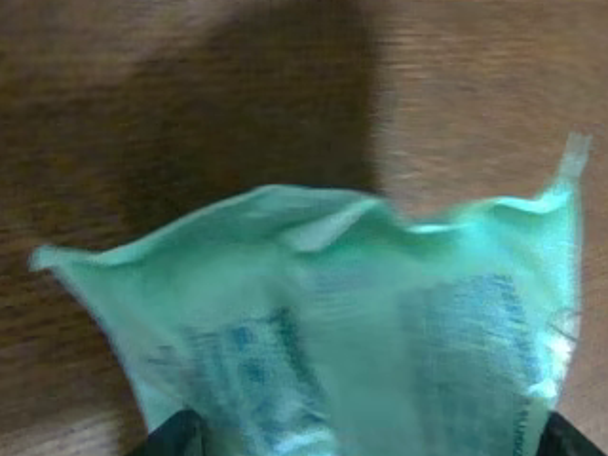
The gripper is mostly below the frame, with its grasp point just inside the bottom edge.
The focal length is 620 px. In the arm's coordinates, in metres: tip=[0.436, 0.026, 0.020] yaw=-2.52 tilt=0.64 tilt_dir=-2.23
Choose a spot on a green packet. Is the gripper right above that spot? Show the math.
Green packet: at (358, 333)
Spot straight below the gripper: (354, 446)
Error right in the image ≈ 0.001 m
Error up in the image ≈ 0.018 m
Image right, in the arm's axes = (cos(yaw), sin(yaw)) = (cos(-2.52), sin(-2.52)) = (-0.813, -0.582)
Image up, in the arm's axes = (-sin(yaw), cos(yaw)) = (0.582, -0.813)
Move = error right × image right + error up × image up = 0.001 × (-0.813, -0.582) + 0.018 × (0.582, -0.813) = (0.010, -0.015) m
Target = tip + move = (0.436, 0.026) + (0.010, -0.015) = (0.446, 0.011) m
Length of the move = √(0.010² + (-0.015)²) = 0.018 m
Lined up (within 0.02 m)? 0.018 < 0.02, so yes
